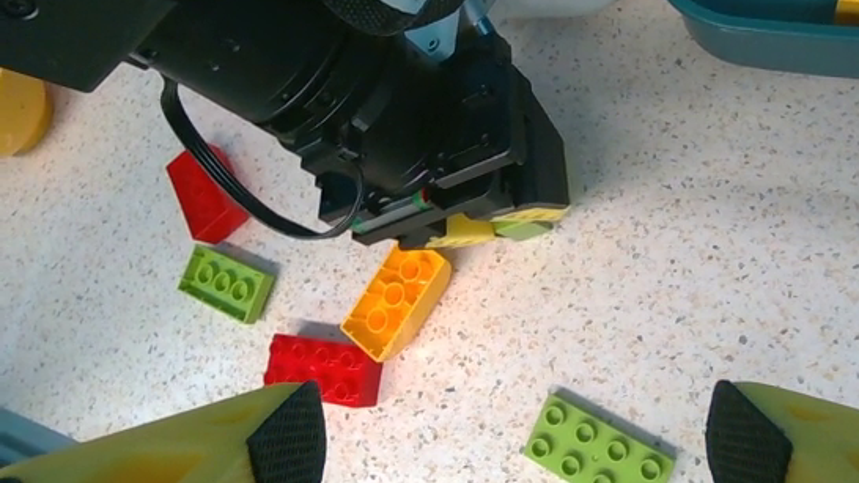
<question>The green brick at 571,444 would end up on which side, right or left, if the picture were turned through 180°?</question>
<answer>left</answer>
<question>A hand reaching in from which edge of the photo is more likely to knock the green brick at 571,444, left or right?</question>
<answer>right</answer>
